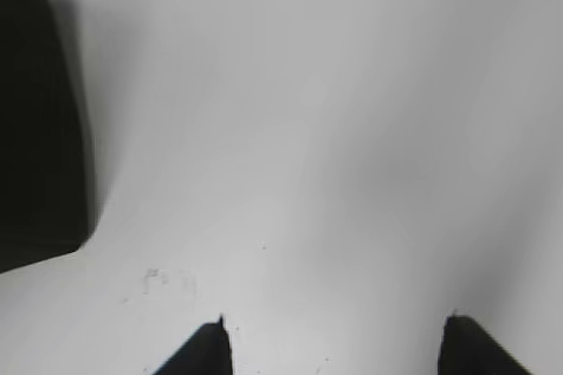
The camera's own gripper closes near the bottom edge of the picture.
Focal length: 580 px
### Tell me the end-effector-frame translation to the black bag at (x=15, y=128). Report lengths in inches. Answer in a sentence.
The hand-frame displacement from the fingertips to the black bag at (x=15, y=128) is 6.0 in left, 0.3 in up and 7.3 in forward.

